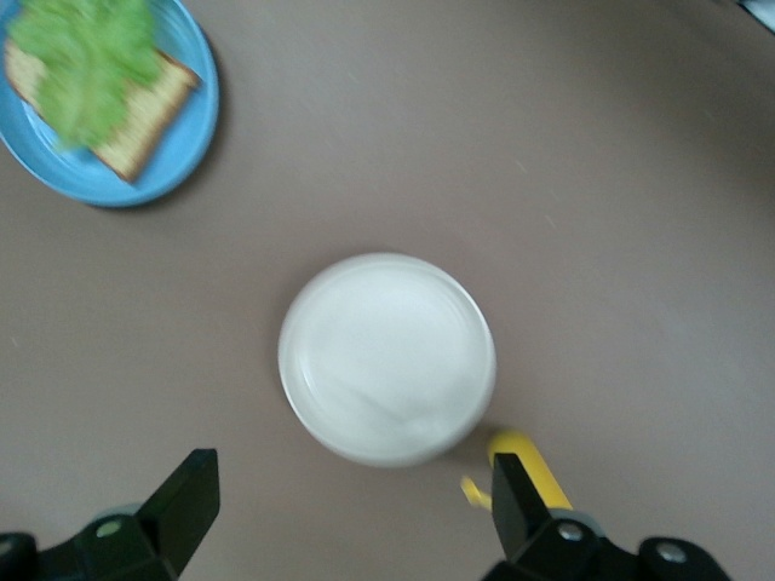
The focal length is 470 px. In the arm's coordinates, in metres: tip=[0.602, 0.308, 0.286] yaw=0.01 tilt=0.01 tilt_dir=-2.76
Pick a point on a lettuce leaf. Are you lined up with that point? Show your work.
Lettuce leaf: pixel (92, 45)
Where the gripper would land: (378, 321)
Gap right in the image ~ -0.227 m
Gap up in the image ~ 0.236 m
Image right, in the arm's axes = (cos(yaw), sin(yaw)) = (cos(0.01), sin(0.01)) = (1.000, 0.010)
Image up, in the arm's axes = (-sin(yaw), cos(yaw)) = (-0.010, 1.000)
Move = gap right * image right + gap up * image up = -0.227 * (1.000, 0.010) + 0.236 * (-0.010, 1.000) = (-0.229, 0.234) m
Goal = tip + move = (0.602, 0.308) + (-0.229, 0.234) = (0.373, 0.542) m
Length of the move = sqrt((-0.229)**2 + 0.234**2) = 0.327 m
Lined up (within 0.02 m)? 0.327 >= 0.02, so no
